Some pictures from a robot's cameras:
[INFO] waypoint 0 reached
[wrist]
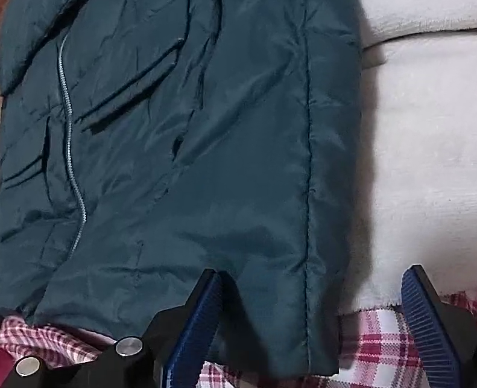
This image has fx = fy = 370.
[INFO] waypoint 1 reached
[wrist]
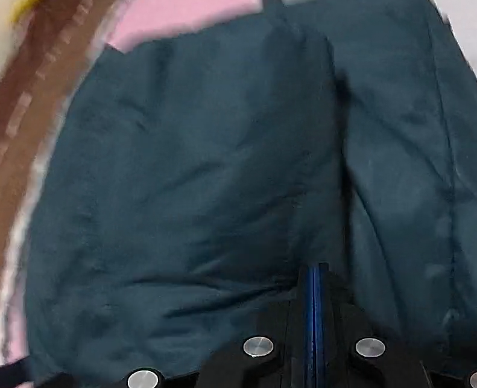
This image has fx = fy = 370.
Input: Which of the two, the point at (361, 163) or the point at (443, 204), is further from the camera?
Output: The point at (361, 163).
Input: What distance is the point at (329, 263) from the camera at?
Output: 109mm.
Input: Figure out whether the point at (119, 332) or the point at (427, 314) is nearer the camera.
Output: The point at (427, 314).
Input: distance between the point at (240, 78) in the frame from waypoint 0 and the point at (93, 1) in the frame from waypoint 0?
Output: 250mm.
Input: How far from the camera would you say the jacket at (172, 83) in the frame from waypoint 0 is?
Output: 220mm.
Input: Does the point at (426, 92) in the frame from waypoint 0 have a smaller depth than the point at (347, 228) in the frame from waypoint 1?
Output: No.
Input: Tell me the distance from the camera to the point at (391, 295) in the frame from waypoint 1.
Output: 101mm.
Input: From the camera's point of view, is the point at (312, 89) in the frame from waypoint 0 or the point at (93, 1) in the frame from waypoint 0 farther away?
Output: The point at (93, 1) in the frame from waypoint 0.
